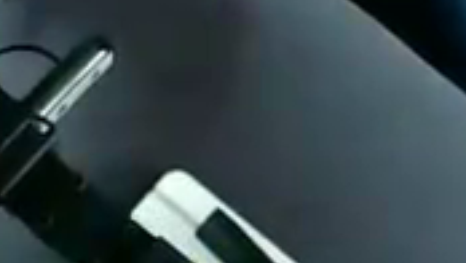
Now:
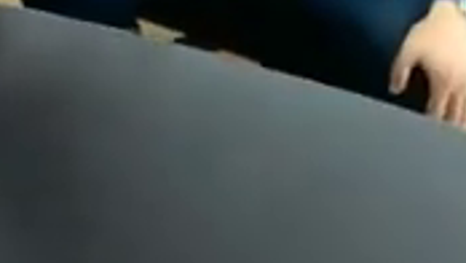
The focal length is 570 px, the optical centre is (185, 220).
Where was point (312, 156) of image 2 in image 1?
[457, 162]
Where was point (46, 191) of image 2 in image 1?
[239, 101]
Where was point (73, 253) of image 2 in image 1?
[248, 161]
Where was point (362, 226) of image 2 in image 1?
out of view
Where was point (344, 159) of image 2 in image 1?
out of view
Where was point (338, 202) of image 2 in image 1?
out of view
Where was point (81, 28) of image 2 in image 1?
out of view
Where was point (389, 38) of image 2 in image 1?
out of view
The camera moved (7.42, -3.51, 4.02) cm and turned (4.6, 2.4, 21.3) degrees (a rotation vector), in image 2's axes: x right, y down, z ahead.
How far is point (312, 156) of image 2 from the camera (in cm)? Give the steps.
Same point in image 1: (457, 162)
Lens distortion: too large to triangulate
Depth ~ 32.3 cm
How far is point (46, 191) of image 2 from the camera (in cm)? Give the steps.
Same point in image 1: (239, 101)
Lens distortion: small
Without the rotation = (239, 101) rotated by (-4.6, -2.4, -21.3) degrees = (177, 140)
Disparity in x = 177 - 46 = 131 px
Pixels from centre = 177 - 185 = -8 px
Depth = (focal length * move right - pixels from centre * move ahead) / disparity = (570 * 7.42 - (-8) * 4.02) / 131 = (4229.4 - (-32.16)) / 131 = 4261.56 / 131 = 32.5 cm
